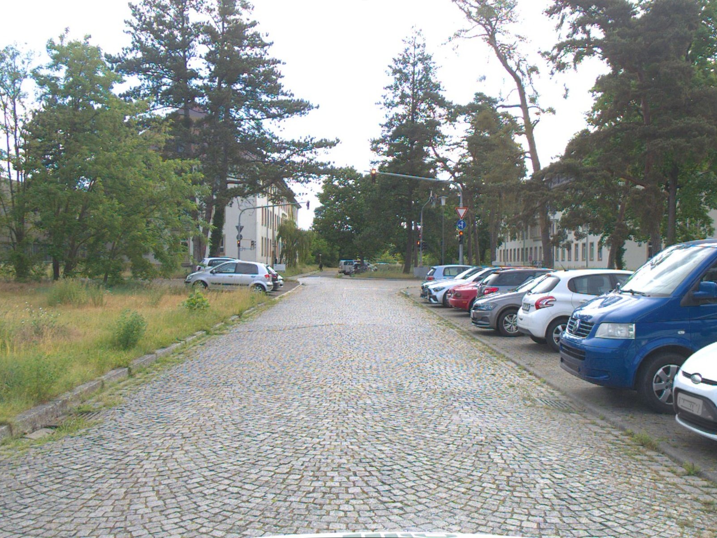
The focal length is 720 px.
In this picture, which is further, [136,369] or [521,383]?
[136,369]

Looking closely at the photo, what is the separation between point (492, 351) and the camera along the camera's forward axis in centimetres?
1358

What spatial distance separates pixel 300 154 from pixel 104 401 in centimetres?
4399

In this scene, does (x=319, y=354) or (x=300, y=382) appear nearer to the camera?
(x=300, y=382)

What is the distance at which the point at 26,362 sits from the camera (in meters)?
8.71

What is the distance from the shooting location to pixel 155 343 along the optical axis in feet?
40.5

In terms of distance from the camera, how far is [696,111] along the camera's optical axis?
31750mm

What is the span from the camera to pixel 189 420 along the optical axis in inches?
282

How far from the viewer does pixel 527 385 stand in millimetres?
9659

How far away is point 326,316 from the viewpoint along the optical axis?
66.2 feet

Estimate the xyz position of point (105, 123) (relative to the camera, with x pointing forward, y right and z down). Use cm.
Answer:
(3181, -1112, -609)

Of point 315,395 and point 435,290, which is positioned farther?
point 435,290

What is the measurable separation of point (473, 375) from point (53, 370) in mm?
5426

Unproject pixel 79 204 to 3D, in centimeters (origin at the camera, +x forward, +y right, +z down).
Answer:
(2979, -1147, -253)

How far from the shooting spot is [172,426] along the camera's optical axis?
6967 mm

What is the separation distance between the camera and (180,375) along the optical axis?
9.89 metres

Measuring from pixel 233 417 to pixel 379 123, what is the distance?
7105cm

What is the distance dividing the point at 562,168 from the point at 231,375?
25337 millimetres

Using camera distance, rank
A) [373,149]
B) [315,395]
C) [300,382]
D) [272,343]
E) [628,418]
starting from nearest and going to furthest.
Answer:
[628,418] < [315,395] < [300,382] < [272,343] < [373,149]

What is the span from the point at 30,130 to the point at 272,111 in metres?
28.8

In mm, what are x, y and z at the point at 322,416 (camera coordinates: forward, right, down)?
(7370, -363, 1431)

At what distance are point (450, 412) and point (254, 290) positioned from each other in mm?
21253

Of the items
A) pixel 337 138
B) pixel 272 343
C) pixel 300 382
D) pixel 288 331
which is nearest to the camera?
pixel 300 382
